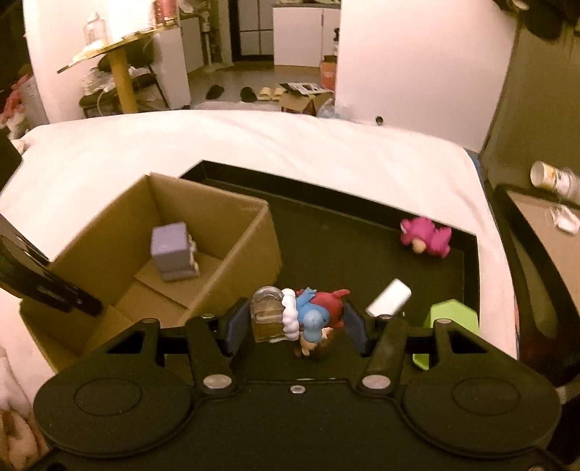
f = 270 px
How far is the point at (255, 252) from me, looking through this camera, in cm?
19.6 centimetres

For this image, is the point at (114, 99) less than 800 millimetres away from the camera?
no

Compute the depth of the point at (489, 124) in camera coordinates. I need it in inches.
42.7 inches

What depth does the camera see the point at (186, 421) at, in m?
0.042 metres

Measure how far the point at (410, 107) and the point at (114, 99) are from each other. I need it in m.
1.595 metres

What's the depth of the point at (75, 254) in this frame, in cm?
18.4 centimetres

